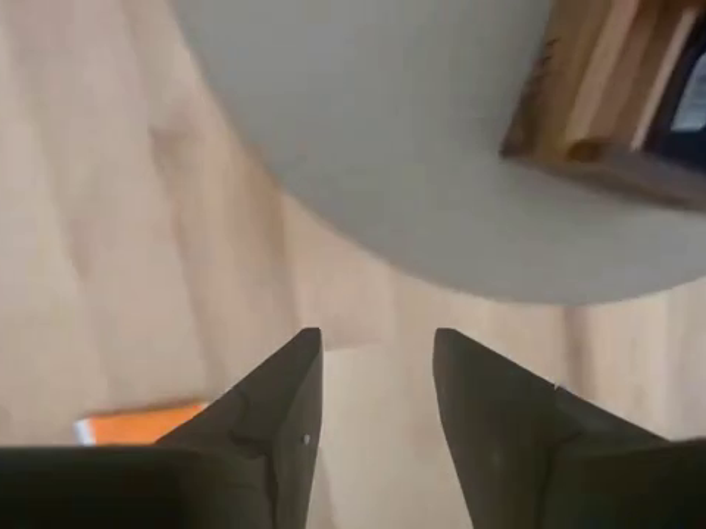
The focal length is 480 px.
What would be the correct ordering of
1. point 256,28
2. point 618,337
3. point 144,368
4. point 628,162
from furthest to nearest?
point 618,337, point 144,368, point 256,28, point 628,162

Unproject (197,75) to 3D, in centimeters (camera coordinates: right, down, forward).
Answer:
(-6.4, -7.8, 19.5)

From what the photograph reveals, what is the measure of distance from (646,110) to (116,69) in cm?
22.4

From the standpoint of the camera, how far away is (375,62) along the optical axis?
201 mm

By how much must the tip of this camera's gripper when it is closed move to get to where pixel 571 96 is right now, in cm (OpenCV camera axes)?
(6.9, -7.8, 6.0)

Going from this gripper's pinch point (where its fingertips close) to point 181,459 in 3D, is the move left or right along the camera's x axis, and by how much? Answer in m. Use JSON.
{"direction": "left", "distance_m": 0.020}

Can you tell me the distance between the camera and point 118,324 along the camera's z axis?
21.4 centimetres

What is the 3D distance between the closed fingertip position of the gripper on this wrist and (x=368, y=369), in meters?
0.127

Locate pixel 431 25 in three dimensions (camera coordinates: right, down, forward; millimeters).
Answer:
(33, -100, 200)

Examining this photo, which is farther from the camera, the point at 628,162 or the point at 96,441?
the point at 96,441

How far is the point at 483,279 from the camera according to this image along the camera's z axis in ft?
0.744

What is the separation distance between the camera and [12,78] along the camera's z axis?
0.614ft

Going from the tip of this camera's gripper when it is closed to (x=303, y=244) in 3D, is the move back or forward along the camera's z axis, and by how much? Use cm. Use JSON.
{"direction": "forward", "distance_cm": 10.6}

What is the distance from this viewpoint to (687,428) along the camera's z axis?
262 millimetres

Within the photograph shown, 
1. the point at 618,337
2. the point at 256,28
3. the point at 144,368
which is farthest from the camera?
the point at 618,337

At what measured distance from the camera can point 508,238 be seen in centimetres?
22.4

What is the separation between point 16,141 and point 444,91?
7.11 inches

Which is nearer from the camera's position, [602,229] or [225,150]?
[225,150]

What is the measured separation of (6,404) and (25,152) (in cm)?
11.7

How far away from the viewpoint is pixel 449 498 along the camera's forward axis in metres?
0.254

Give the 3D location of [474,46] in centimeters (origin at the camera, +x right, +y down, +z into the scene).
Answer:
(5.1, -9.3, 20.4)

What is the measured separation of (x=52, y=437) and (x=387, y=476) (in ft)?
0.544

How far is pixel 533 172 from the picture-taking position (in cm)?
21.8

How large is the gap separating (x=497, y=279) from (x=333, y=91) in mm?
114

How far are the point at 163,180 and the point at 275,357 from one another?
5.68 inches

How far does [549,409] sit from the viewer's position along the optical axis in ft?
0.225

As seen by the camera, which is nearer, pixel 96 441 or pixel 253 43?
pixel 253 43
